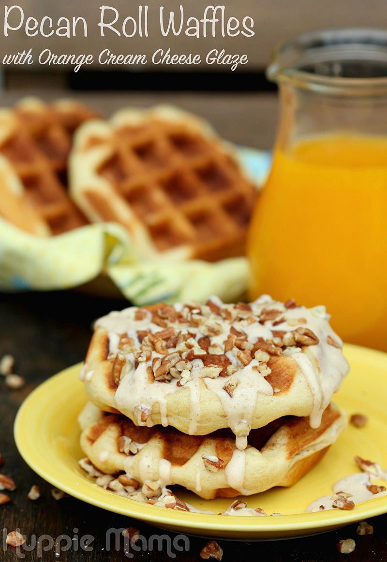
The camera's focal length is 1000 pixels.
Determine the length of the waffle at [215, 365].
Probably 106 millimeters.

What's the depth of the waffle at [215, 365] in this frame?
397 millimeters from the camera.

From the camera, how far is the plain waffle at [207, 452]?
Close to 397 millimeters.

